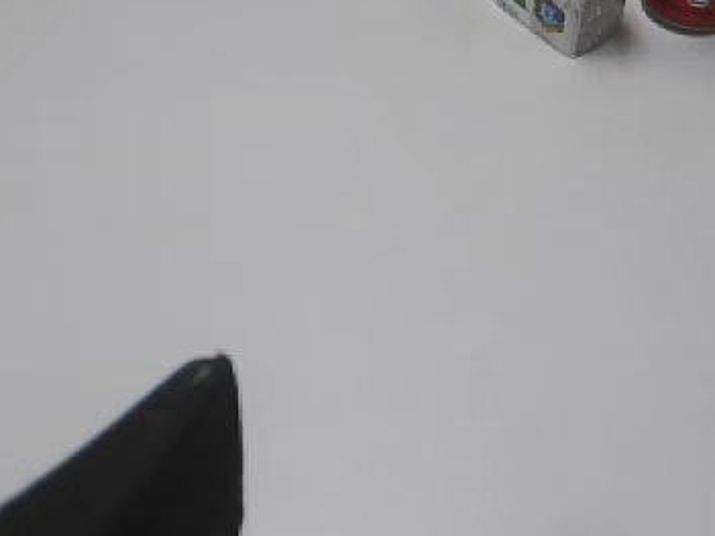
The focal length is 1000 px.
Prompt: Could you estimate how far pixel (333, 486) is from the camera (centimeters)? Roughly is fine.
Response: approximately 36 centimeters

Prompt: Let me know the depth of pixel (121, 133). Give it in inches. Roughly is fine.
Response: approximately 19 inches

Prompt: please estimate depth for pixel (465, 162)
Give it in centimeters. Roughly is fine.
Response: approximately 46 centimeters

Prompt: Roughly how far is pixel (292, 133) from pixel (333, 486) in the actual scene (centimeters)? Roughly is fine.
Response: approximately 18 centimeters

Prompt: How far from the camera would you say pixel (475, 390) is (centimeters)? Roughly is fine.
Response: approximately 38 centimeters

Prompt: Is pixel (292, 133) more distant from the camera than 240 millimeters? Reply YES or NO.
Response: YES

